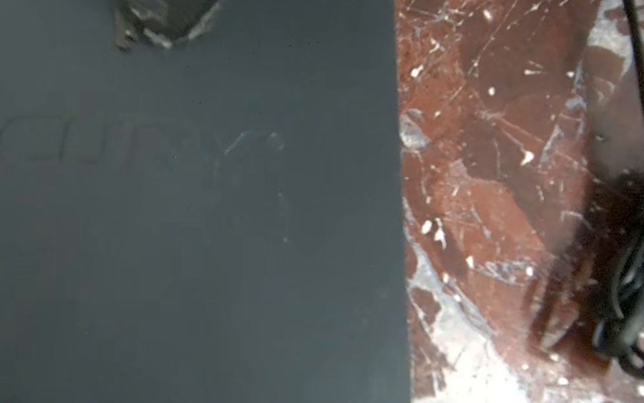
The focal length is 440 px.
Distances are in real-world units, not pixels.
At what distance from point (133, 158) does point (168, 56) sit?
0.084 ft

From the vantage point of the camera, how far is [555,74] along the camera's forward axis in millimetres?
148

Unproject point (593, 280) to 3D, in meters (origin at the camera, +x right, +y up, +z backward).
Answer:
(0.068, -0.020, -0.127)

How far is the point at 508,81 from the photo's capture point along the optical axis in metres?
0.14

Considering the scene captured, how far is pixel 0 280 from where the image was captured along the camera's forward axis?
75mm

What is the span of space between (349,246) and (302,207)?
12mm

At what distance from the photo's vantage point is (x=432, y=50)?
0.14 metres

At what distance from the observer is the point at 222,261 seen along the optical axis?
8.4 cm

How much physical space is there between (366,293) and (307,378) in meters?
0.02

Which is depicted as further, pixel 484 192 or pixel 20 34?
pixel 484 192

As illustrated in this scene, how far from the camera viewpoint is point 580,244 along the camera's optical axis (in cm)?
12.9

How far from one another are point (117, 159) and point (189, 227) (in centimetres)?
2.2

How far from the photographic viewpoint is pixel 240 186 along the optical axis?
0.09 meters

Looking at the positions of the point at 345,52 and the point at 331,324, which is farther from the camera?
the point at 345,52

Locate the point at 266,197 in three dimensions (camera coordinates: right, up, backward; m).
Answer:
(-0.012, 0.001, -0.092)

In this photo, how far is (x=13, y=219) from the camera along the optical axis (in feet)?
0.26

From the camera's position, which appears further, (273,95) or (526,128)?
(526,128)

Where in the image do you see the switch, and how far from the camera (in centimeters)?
(25,191), 8.3 centimeters
